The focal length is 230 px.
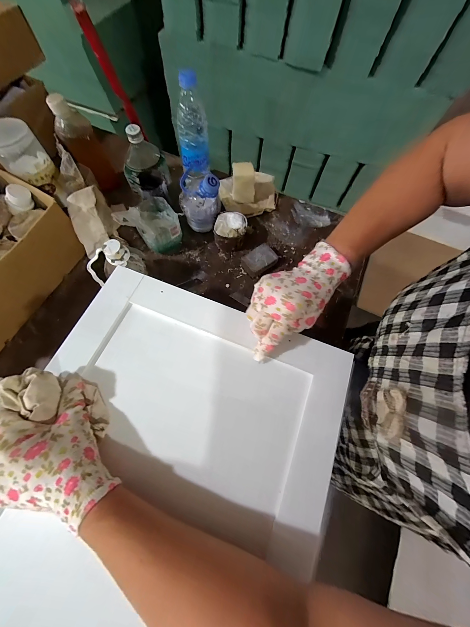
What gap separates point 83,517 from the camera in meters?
0.19

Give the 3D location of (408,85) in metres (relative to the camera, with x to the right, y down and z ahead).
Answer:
(0.513, -0.675, 0.671)

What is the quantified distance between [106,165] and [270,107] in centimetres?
67.0

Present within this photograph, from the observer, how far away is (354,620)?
5.93 inches

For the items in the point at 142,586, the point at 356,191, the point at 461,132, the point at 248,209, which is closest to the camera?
the point at 142,586

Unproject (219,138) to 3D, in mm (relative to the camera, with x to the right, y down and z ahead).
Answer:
(-69, -758, 980)

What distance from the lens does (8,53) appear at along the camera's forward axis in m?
0.49

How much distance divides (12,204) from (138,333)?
0.35 m

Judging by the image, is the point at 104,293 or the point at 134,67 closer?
the point at 104,293

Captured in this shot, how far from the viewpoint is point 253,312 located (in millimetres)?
273

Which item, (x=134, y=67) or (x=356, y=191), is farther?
(x=134, y=67)

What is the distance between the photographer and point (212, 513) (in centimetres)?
24.3

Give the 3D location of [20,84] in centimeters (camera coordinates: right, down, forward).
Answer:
(-49.5, -52.7, 52.2)

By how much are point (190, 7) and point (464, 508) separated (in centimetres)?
119.5

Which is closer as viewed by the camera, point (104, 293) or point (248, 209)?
point (104, 293)

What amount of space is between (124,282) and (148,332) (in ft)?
0.27

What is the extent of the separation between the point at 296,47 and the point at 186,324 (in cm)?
89.1

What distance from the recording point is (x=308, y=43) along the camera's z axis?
634 mm

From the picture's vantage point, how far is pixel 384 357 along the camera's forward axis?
0.808ft

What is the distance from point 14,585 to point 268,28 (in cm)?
138.3

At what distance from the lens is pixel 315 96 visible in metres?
0.77

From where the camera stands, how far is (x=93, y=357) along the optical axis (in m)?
0.29

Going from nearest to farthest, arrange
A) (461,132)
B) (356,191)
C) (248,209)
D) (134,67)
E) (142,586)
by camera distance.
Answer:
(142,586), (461,132), (248,209), (356,191), (134,67)
